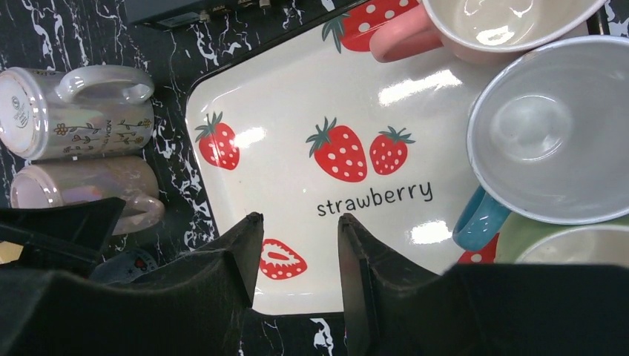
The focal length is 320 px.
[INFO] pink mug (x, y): (483,22)
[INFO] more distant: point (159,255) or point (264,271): point (159,255)
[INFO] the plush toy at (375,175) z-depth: can't see any plush toy
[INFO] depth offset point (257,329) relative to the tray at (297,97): 7.8 centimetres
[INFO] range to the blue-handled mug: 21.9 centimetres
